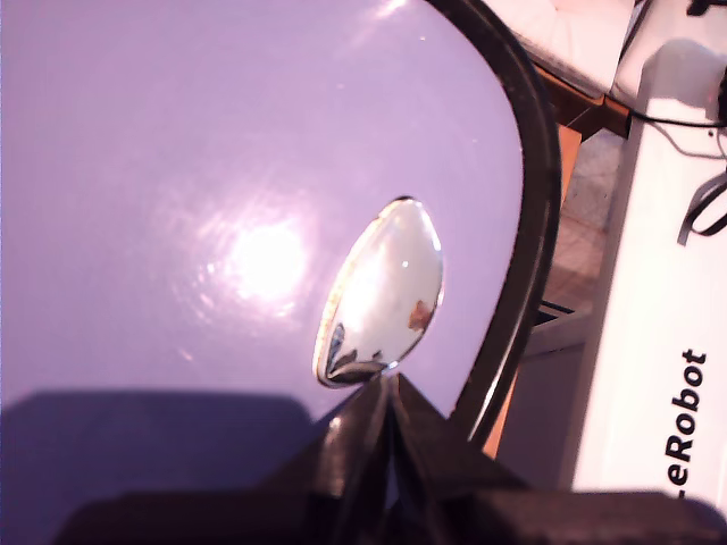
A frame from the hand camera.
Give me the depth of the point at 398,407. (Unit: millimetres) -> Roughly 112 millimetres.
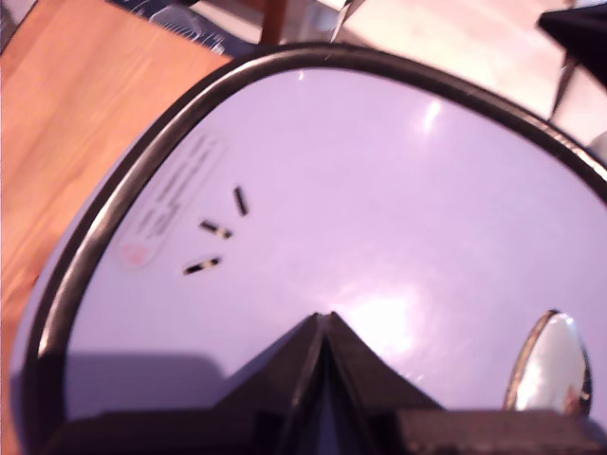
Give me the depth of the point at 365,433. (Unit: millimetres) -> Roughly 74 millimetres.
